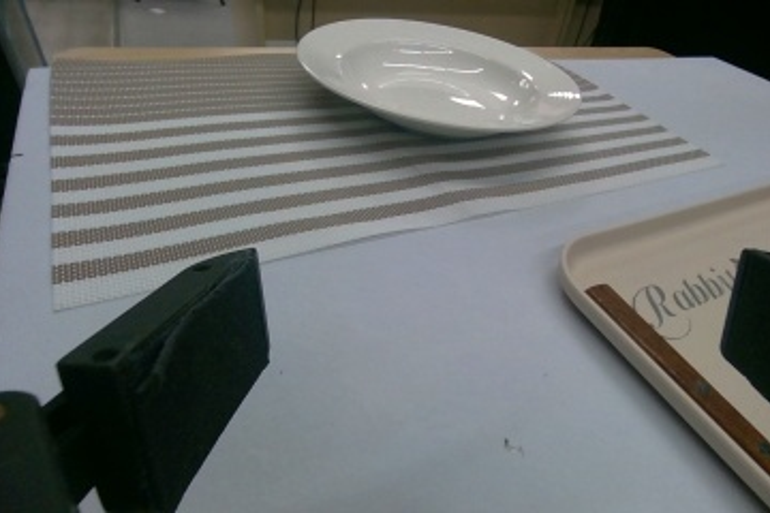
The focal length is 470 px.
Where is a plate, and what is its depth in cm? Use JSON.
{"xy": [441, 73], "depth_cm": 40.2}
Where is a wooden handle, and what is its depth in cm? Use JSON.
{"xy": [685, 375], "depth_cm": 18.2}
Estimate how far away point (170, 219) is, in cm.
22.1
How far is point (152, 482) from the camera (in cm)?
5.9
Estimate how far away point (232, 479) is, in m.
0.140
